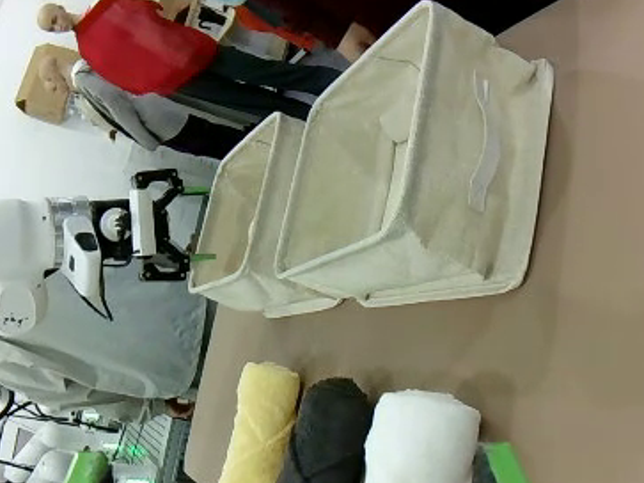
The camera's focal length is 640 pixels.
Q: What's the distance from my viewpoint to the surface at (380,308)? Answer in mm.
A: 708
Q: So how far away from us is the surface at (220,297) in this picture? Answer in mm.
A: 928
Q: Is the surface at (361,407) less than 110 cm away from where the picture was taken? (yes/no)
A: yes
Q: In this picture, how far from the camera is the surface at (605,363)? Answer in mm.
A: 406
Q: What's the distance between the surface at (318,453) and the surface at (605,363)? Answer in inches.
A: 12
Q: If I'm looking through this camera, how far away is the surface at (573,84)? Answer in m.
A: 0.52
